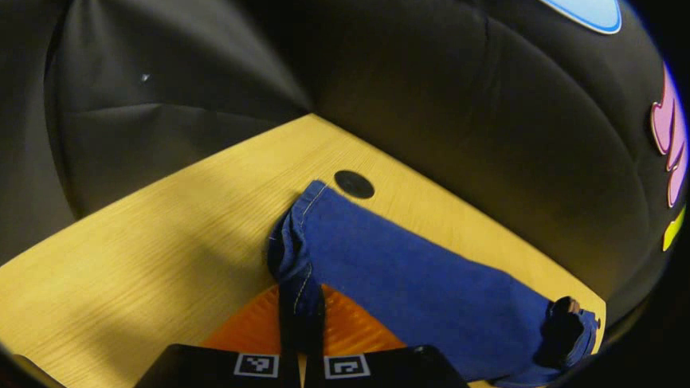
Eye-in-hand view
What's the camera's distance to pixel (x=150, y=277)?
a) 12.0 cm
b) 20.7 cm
a) 12.0 cm
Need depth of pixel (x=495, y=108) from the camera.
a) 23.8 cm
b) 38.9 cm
a) 23.8 cm
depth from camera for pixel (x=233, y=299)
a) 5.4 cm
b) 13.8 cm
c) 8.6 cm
b) 13.8 cm
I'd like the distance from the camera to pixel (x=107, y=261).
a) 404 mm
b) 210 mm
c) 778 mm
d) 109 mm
d) 109 mm
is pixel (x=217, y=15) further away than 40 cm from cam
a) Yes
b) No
b) No
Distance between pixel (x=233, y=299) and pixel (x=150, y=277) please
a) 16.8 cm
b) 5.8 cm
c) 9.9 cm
b) 5.8 cm
